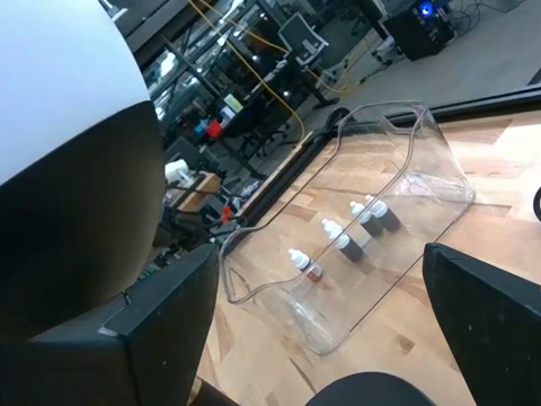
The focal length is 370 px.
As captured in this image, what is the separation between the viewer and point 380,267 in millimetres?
379

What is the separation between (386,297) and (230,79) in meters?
4.170

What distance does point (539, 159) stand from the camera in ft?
1.031

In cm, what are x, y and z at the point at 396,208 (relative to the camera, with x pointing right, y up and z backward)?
(15.1, -0.6, -43.1)

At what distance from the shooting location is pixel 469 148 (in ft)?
1.329

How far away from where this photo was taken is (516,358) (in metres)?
0.070

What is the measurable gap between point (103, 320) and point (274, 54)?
4.616 meters

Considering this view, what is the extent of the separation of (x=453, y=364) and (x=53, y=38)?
284 mm

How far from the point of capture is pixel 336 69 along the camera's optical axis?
4.628 m

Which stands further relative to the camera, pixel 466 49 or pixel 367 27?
pixel 367 27

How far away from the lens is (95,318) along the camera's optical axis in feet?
0.214

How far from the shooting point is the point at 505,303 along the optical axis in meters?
0.073

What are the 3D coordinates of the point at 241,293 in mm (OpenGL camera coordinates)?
(-45, -145, -593)

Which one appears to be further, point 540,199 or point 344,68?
point 344,68

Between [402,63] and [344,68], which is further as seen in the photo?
[344,68]

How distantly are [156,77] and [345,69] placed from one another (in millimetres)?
2325

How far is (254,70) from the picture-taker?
4236mm
